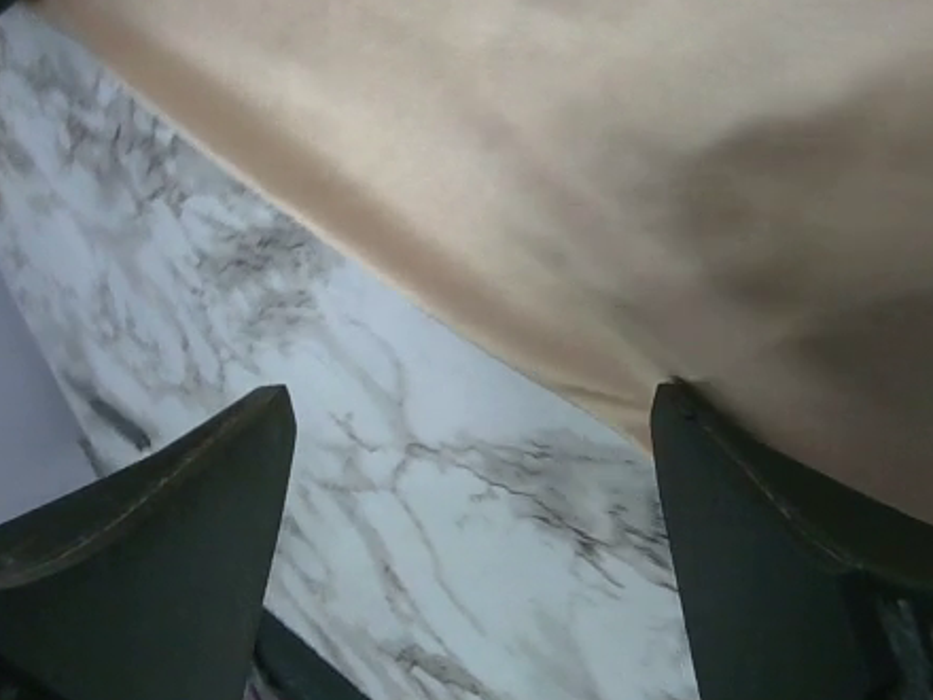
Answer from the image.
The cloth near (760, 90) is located 73 millimeters from the end effector's fingertips.
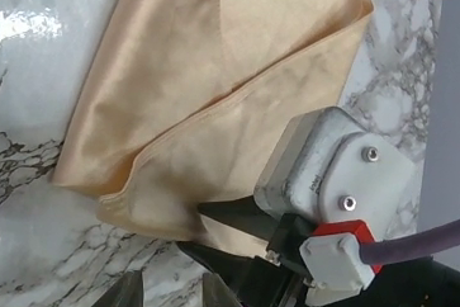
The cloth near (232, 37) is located 231 millimeters from the end effector's fingertips.
